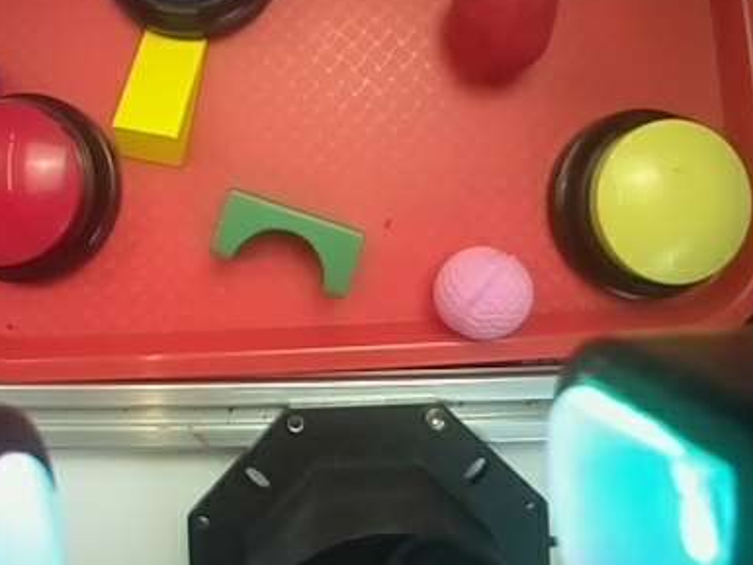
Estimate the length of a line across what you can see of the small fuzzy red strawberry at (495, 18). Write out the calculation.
Actual span ≈ 4.5 cm
Edge pixels: (448, 10), (552, 28)
Span in the image = √((552 − 448)² + (28 − 10)²) = 106 px
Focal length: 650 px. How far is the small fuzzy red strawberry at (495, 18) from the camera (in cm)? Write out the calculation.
Distance = focal length × actual span ÷ span in the image = 650 × 4.5 ÷ 106 = 27.6 cm
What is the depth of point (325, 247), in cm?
27.9
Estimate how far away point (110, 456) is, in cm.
29.6
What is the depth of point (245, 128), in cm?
30.5
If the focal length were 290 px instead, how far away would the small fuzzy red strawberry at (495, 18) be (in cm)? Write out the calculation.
Distance = focal length × actual span ÷ span in the image = 290 × 4.5 ÷ 106 = 12.3 cm
